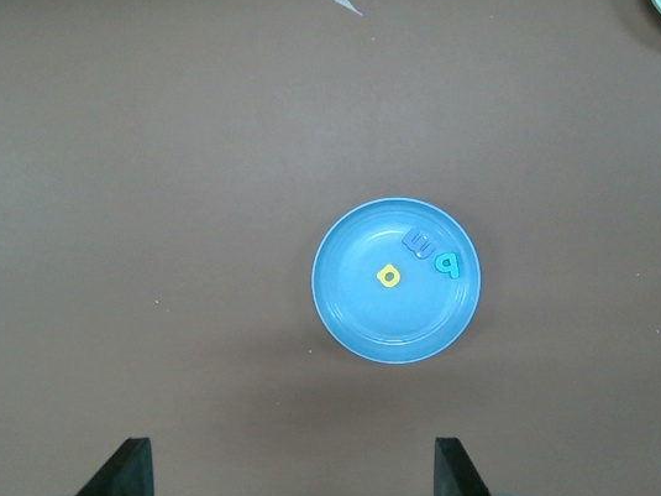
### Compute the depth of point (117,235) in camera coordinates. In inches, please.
23.7 inches

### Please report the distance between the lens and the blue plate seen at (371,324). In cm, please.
58.4 centimeters

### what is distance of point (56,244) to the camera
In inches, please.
23.9 inches

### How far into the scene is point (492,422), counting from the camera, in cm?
59.2 centimeters

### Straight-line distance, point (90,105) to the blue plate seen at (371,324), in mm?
439 millimeters

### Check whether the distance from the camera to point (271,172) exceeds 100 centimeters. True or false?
false

